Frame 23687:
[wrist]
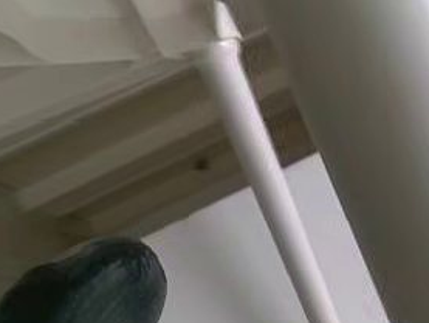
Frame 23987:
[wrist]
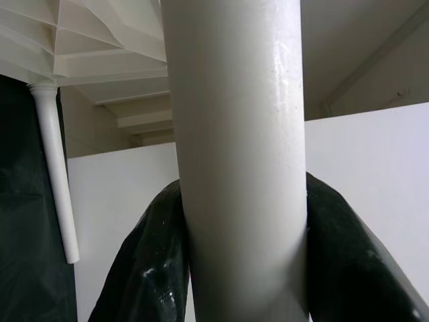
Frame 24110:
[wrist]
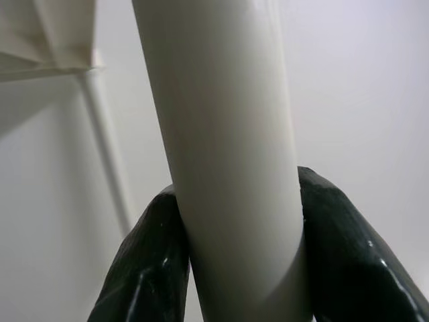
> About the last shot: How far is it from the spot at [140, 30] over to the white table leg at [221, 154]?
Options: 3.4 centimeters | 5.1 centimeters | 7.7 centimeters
3.4 centimeters
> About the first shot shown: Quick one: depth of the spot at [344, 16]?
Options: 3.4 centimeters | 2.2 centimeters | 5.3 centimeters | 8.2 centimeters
8.2 centimeters
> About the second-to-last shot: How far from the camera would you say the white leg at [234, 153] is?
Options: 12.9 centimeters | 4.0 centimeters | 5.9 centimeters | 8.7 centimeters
5.9 centimeters
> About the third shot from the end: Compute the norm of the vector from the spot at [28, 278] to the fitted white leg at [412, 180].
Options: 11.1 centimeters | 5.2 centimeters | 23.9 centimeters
5.2 centimeters
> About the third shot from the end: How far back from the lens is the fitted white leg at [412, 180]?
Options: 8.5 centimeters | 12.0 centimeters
8.5 centimeters
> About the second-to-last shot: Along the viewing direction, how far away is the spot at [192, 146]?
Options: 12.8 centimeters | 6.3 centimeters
6.3 centimeters
